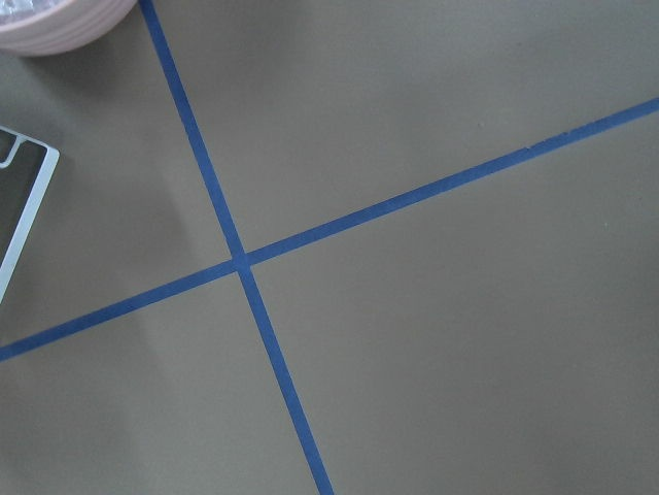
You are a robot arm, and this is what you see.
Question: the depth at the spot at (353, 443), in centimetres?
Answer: 34.3 centimetres

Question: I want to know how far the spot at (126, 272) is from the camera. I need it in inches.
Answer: 13.7 inches

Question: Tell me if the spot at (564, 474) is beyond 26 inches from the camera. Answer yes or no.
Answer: no

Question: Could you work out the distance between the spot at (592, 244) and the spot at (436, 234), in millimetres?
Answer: 117 millimetres

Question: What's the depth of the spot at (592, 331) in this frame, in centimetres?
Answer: 35.1 centimetres

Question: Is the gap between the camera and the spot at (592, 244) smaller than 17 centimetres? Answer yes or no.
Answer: no

